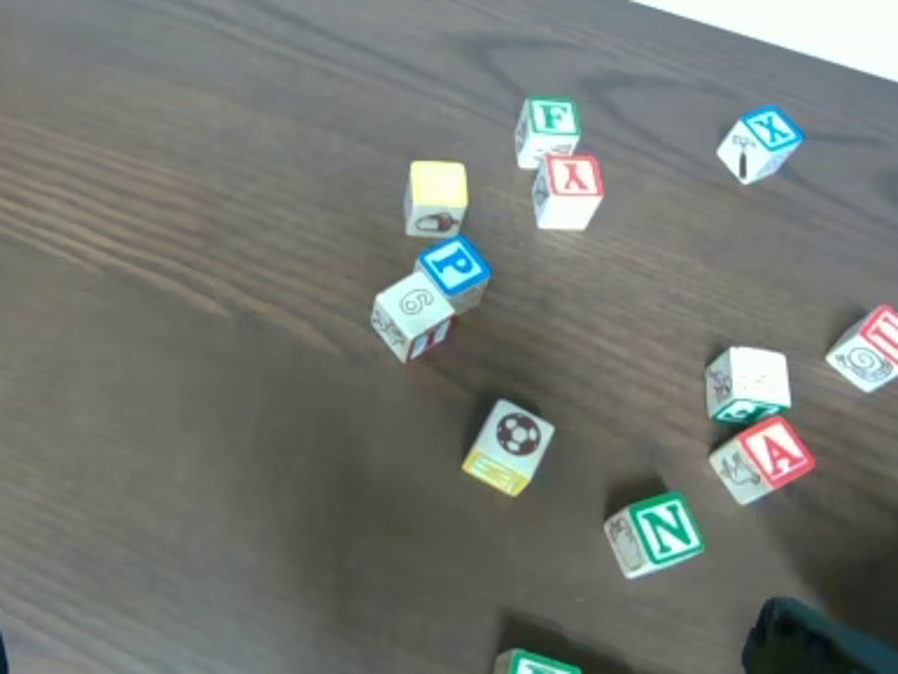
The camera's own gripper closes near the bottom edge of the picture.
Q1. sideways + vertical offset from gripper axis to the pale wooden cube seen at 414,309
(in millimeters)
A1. Right by 22 mm / down by 65 mm

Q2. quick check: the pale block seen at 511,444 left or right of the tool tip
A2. Right

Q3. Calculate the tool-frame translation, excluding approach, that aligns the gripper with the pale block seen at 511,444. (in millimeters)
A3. Right by 67 mm / down by 112 mm

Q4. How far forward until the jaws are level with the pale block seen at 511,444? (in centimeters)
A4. 23.3 cm

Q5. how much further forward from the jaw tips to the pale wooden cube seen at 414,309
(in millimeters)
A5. 286 mm

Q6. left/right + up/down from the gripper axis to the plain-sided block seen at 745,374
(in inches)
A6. Right by 7.5 in / down by 3.8 in

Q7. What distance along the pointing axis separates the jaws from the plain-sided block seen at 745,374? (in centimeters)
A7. 27.4 cm

